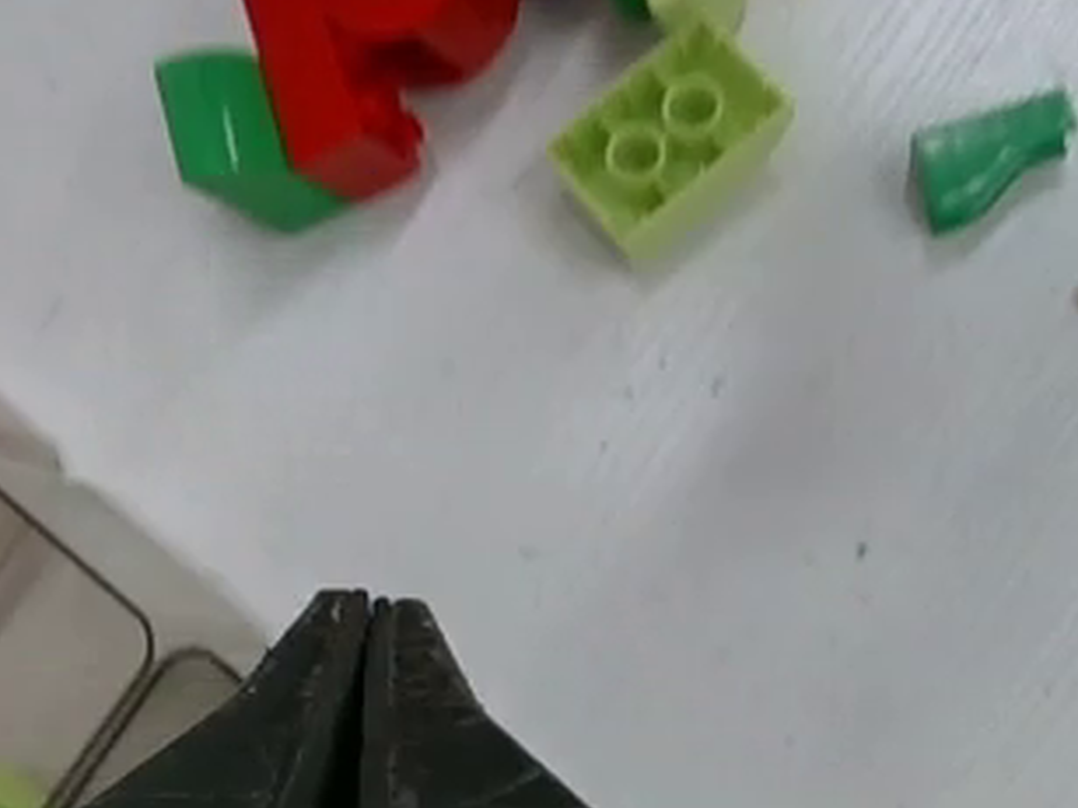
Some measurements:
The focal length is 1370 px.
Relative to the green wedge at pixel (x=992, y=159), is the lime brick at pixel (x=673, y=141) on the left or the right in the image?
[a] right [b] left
b
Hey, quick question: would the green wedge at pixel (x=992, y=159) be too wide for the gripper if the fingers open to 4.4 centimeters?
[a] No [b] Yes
a
